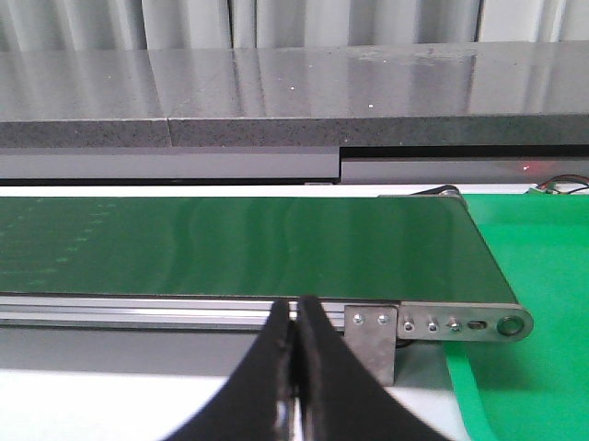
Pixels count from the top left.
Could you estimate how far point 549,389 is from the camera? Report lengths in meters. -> about 0.31m
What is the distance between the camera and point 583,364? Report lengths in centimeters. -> about 33cm
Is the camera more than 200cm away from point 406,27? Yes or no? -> no
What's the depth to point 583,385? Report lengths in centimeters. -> about 31cm
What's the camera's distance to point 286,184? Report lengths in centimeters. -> about 64cm
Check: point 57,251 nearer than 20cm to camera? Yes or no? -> no
